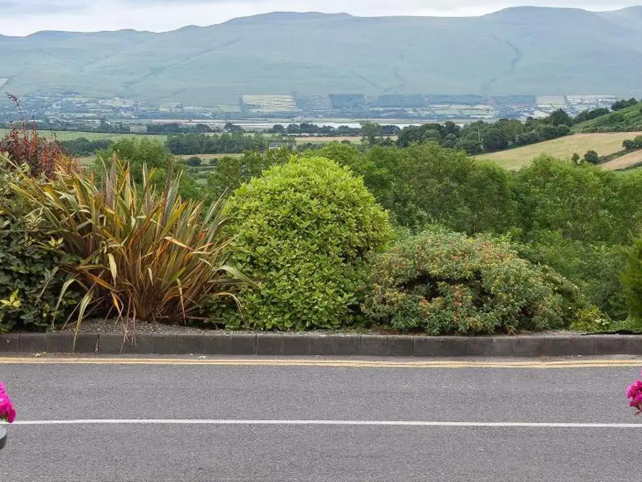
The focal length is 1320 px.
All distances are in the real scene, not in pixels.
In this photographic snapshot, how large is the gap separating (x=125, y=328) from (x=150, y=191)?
1.74 metres

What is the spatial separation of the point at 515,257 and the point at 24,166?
544cm

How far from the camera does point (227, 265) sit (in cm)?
1413

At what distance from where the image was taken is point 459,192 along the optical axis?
29.9 meters

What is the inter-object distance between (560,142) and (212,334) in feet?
127

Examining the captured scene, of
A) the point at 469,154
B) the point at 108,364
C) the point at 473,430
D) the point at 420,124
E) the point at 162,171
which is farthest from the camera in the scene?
the point at 420,124

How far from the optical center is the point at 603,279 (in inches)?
775

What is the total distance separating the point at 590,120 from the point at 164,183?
148 ft

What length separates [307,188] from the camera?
14287 millimetres

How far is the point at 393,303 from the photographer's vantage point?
44.7ft

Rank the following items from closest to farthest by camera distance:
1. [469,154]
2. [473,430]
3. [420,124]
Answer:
[473,430], [469,154], [420,124]

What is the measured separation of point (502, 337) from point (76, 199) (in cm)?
464

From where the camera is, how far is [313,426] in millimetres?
9852

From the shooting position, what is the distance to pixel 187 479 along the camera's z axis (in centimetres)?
830

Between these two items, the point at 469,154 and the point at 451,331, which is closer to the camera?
the point at 451,331

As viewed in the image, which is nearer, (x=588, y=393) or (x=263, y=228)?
(x=588, y=393)

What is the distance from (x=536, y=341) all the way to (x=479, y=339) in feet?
1.87

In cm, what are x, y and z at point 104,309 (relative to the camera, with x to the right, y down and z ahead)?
(-229, 72, 1398)

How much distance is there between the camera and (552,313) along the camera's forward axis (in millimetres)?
13805

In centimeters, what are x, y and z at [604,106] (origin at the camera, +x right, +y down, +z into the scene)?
(1639, -777, 7579)

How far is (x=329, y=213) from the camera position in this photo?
559 inches

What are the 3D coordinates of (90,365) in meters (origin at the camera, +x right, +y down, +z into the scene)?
(-2.15, 1.16, 12.40)
